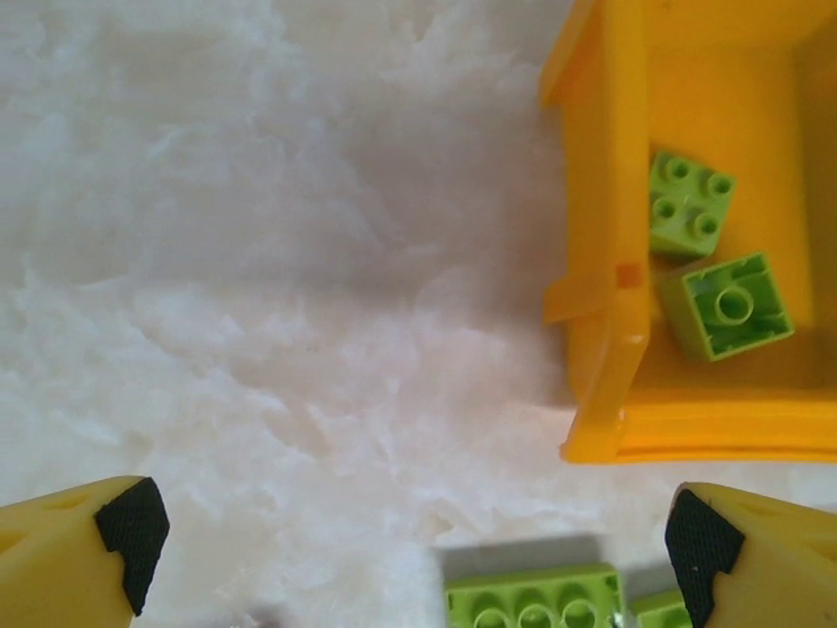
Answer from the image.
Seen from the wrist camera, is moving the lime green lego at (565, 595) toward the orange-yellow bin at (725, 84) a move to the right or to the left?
right
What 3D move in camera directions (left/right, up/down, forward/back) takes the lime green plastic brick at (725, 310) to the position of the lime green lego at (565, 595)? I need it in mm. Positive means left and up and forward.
60, -104, -3
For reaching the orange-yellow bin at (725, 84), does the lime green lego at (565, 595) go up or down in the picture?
up
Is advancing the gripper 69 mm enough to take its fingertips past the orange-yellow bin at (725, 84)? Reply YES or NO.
NO
